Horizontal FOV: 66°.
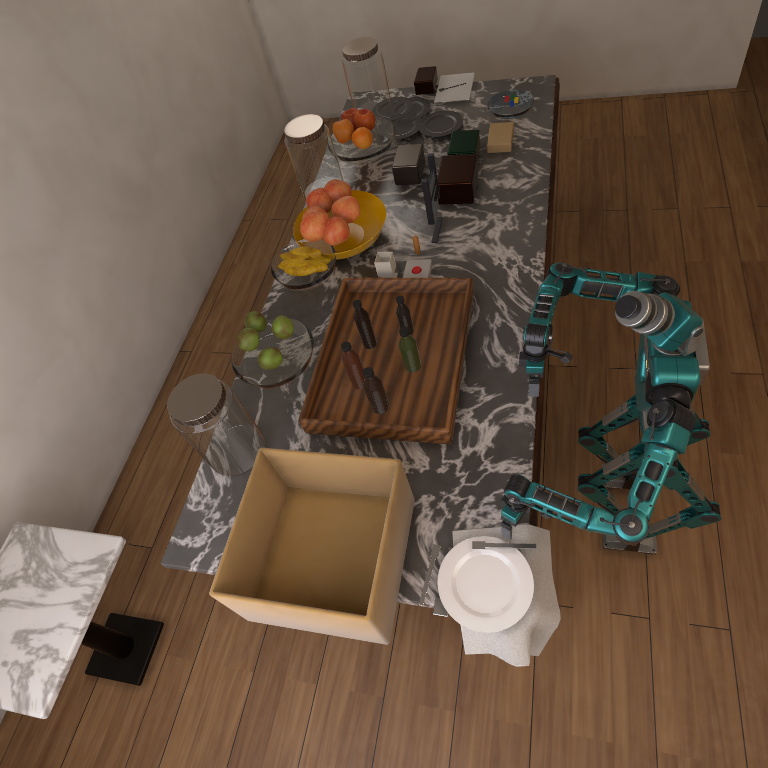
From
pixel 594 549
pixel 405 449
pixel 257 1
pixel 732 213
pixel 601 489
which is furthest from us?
pixel 257 1

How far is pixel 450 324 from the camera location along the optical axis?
2.329 metres

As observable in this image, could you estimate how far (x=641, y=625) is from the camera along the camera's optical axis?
227.0 cm

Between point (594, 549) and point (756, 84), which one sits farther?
point (756, 84)

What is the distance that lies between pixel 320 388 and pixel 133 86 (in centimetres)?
210.4

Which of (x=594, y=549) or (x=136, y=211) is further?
(x=136, y=211)

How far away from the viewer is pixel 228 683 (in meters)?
2.436

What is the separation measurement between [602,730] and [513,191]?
223.9cm

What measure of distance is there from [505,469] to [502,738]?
1029 mm

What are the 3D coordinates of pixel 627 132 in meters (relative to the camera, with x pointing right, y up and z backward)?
(1.659, 1.714, -4.006)

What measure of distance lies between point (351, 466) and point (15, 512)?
66.51 inches

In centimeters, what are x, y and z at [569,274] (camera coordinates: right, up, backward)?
(55.8, 32.9, -176.9)

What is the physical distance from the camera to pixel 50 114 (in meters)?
2.613

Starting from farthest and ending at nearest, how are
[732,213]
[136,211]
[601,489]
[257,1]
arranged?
1. [257,1]
2. [732,213]
3. [136,211]
4. [601,489]

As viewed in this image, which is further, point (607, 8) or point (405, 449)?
point (607, 8)

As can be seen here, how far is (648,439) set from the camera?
153.6cm

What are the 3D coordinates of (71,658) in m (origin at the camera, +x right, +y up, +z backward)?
(-1.041, -0.915, -1.959)

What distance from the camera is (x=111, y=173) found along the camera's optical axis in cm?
299.0

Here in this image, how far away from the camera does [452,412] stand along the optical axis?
6.608 feet

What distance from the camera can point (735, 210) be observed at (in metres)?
3.410

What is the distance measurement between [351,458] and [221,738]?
55.60 inches

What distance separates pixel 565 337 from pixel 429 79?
1.641m

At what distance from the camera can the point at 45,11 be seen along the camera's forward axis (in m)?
2.561
